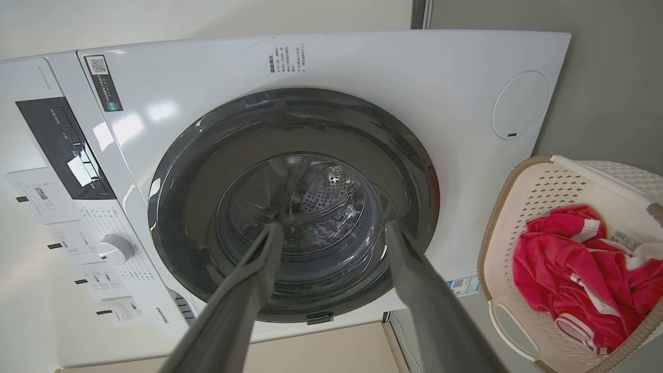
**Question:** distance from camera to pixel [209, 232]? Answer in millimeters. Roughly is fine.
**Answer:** 414

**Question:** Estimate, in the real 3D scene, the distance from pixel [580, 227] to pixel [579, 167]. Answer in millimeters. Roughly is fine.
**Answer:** 153

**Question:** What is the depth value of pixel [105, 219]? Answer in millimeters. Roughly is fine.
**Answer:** 396

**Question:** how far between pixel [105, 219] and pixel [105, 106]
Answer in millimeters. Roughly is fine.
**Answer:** 187

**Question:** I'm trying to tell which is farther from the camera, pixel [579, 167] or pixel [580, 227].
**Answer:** pixel [580, 227]

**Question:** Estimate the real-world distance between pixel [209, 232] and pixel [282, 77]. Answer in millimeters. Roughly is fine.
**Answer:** 271

